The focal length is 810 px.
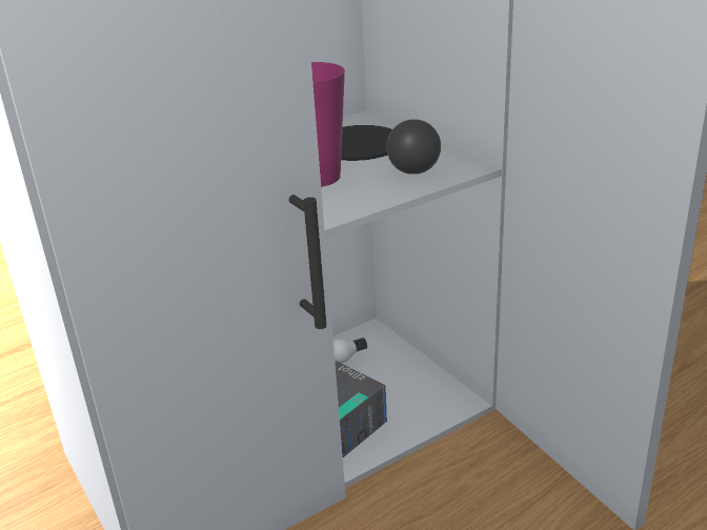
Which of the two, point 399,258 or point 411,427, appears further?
point 399,258

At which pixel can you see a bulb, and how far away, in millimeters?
(347,348), 1086 millimeters

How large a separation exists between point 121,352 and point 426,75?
1.525ft

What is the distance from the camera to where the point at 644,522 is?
2.745 feet

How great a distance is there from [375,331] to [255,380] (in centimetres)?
42.8

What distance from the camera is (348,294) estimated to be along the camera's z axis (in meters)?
1.15

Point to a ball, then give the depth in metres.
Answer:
(413, 146), 0.814 metres

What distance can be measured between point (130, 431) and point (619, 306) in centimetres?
45.7

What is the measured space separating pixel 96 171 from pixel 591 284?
46.9 cm

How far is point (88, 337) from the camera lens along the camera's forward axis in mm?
639

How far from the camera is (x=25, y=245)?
2.237ft

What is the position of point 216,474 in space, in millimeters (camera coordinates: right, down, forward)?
(-131, 200, 773)

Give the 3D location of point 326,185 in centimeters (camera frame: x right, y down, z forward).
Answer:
(-2.8, -8.2, 83.7)

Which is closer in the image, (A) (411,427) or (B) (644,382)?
(B) (644,382)

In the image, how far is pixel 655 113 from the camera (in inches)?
25.74

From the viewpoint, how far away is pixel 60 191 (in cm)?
58.0

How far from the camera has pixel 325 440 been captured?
840mm

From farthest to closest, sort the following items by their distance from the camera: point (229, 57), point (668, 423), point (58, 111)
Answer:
point (668, 423), point (229, 57), point (58, 111)

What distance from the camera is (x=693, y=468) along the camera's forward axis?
0.91m
